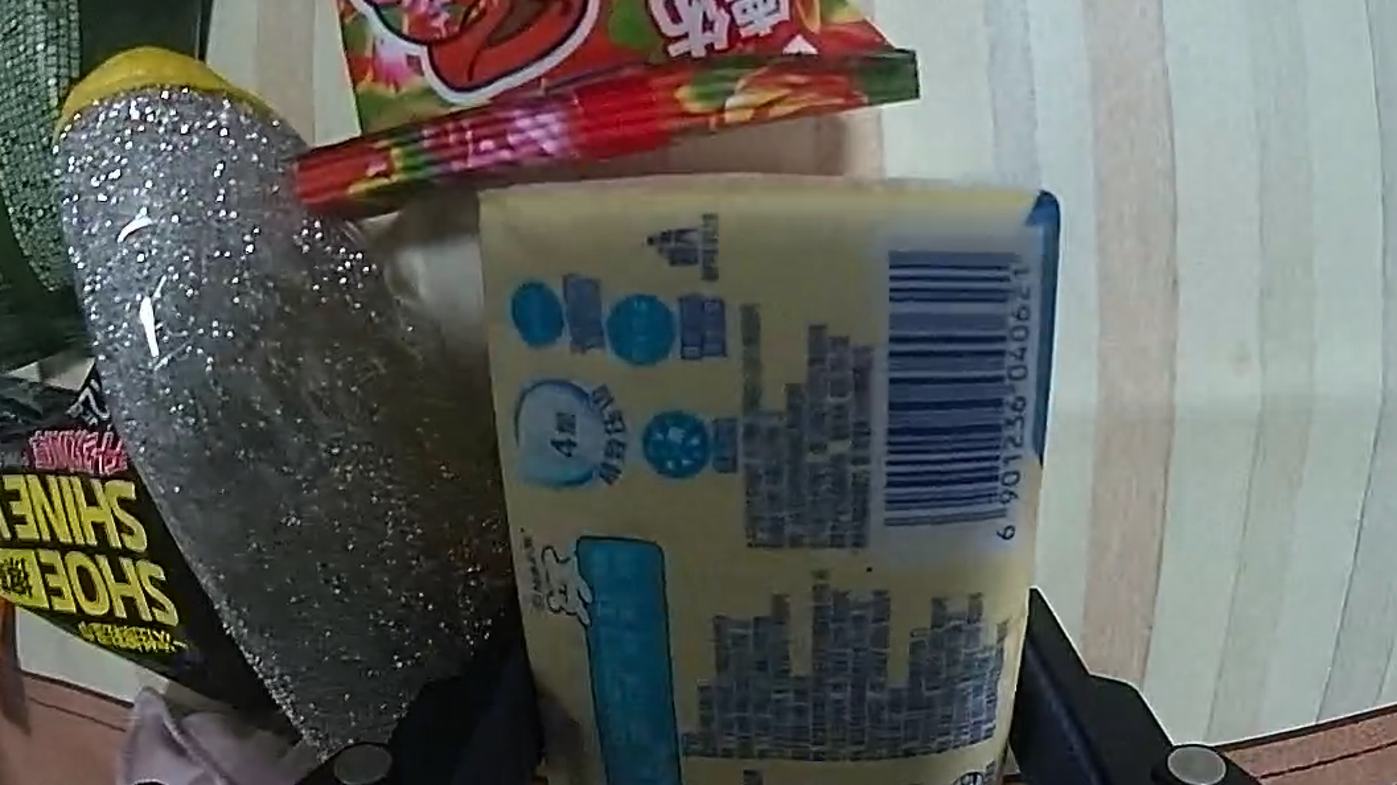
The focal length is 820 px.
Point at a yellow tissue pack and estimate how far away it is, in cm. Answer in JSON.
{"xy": [783, 501], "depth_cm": 8.4}
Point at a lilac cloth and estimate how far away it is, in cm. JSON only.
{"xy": [188, 735], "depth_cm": 13.3}
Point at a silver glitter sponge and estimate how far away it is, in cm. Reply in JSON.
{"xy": [280, 446], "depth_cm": 10.4}
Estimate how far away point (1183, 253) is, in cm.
11.2
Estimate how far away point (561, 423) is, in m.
0.084
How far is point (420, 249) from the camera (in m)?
0.125
